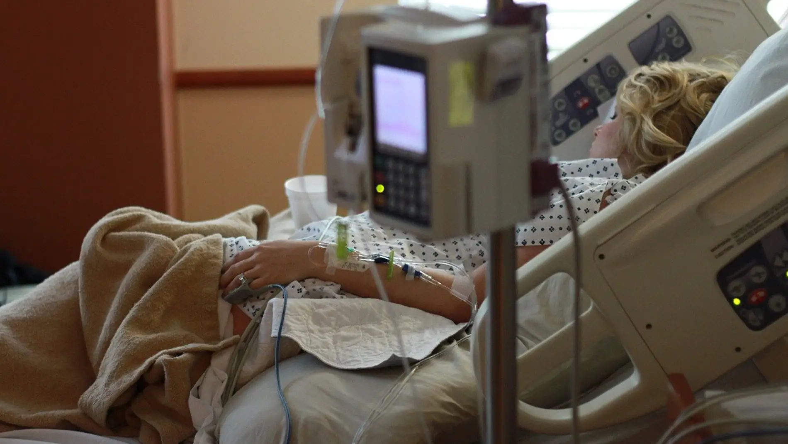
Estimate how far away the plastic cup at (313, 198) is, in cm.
289.9
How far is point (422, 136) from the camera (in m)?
1.535
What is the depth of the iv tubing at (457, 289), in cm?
223.6
